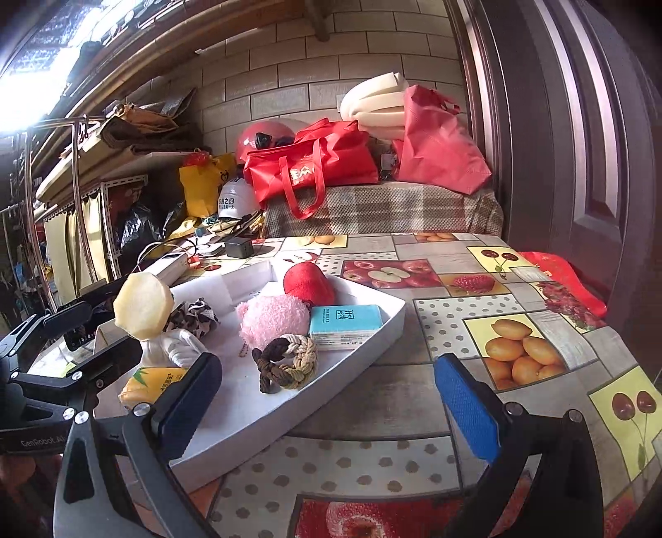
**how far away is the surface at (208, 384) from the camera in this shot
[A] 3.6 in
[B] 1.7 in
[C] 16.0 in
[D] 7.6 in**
[A] 3.6 in

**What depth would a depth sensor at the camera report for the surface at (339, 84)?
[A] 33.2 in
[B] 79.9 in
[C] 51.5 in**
[A] 33.2 in

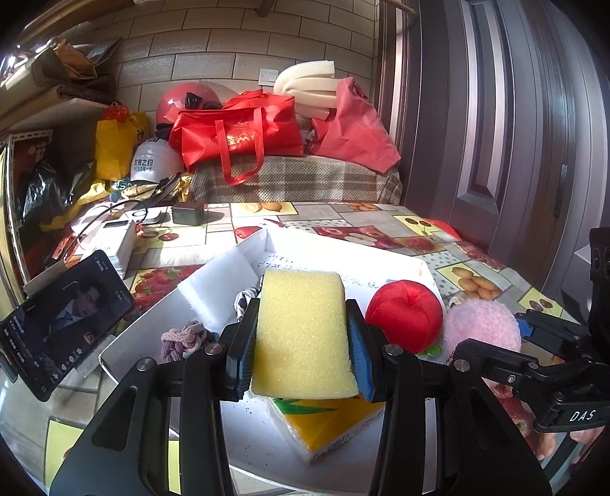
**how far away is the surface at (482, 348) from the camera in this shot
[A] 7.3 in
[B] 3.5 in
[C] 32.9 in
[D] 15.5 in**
[B] 3.5 in

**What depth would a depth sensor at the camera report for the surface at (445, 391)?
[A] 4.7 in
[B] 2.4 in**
[B] 2.4 in

